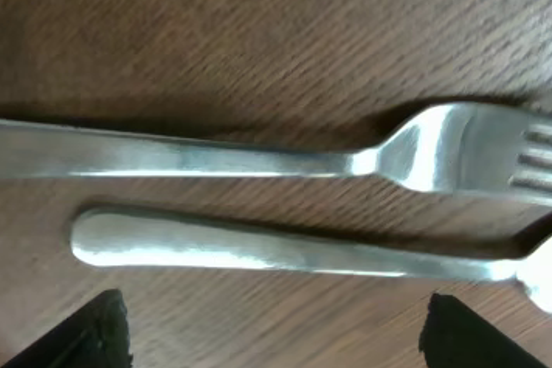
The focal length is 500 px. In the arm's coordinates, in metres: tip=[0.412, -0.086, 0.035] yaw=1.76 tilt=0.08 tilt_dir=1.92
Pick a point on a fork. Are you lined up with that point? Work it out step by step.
Fork: at (247, 151)
Going straight down, the gripper lands at: (262, 198)
Offset right in the picture ≈ -0.004 m
Offset up in the picture ≈ 0.014 m
Picture right, in the arm's axes = (cos(yaw), sin(yaw)) = (cos(1.76), sin(1.76)) = (-0.188, 0.982)
Picture up, in the arm's axes = (-sin(yaw), cos(yaw)) = (-0.982, -0.188)
Move = offset right · picture right + offset up · picture up = -0.004 · (-0.188, 0.982) + 0.014 · (-0.982, -0.188) = (-0.013, -0.007) m
Target = tip + move = (0.412, -0.086) + (-0.013, -0.007) = (0.399, -0.093) m
Distance to move = √((-0.013)² + (-0.007)²) = 0.015 m
Lined up (within 0.02 m)? 0.015 < 0.02, so yes
